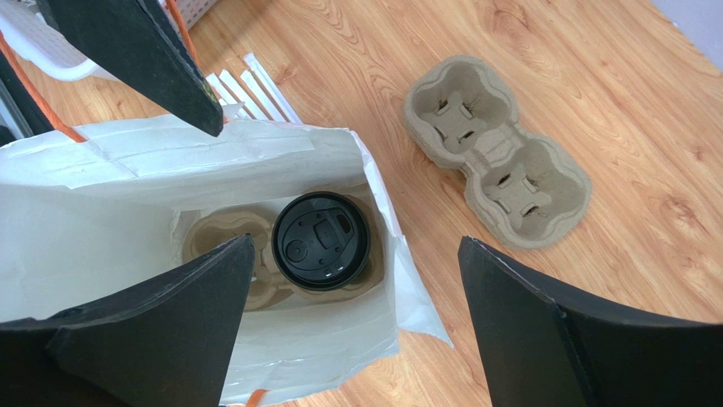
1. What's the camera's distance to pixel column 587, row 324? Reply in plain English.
That's 0.07m.
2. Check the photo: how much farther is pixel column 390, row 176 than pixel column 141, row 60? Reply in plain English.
Depth difference is 0.32m.
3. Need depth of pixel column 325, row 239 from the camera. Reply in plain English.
That's 0.32m.
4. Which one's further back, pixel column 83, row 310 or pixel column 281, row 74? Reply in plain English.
Pixel column 281, row 74.
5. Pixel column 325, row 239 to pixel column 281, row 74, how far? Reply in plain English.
It comes to 0.26m.
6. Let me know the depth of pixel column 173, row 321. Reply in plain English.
0.09m, roughly.
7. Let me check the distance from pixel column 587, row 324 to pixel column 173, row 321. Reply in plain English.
Estimated: 0.09m.
